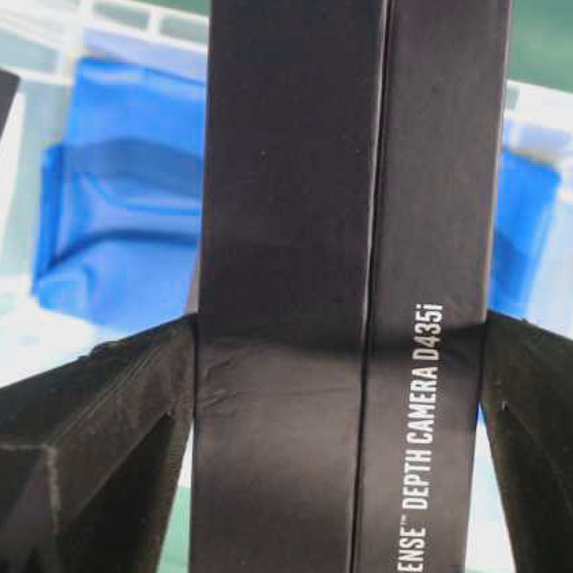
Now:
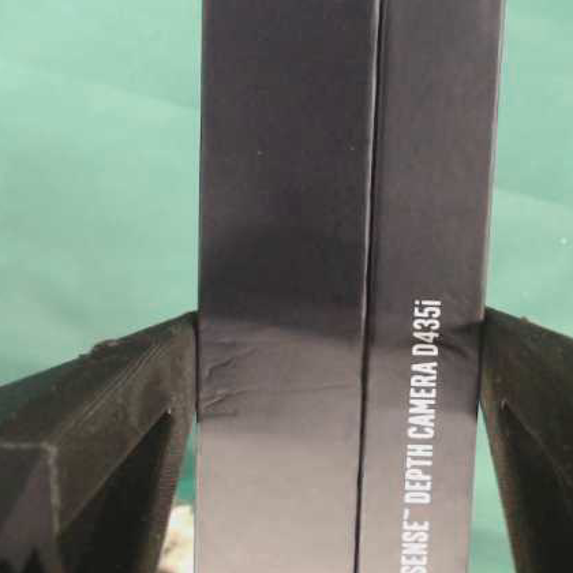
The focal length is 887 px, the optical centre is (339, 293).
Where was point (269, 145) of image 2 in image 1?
moved
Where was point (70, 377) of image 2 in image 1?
on the gripper
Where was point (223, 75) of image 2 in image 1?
moved
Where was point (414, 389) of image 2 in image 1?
moved
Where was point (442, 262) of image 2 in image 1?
moved
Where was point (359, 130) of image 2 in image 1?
moved
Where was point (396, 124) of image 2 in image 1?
moved
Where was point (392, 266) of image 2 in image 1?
moved
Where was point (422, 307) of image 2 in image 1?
moved
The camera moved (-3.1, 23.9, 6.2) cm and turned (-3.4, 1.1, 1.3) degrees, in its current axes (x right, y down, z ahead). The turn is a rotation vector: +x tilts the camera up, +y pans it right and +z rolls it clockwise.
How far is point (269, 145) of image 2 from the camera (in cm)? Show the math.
Same point in image 1: it moved, so can't triangulate
Estimated depth ≈ 14.0 cm
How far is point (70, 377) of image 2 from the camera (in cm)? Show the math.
Same point in image 1: it moves with the camera, so can't triangulate
Estimated depth ≈ 11.7 cm
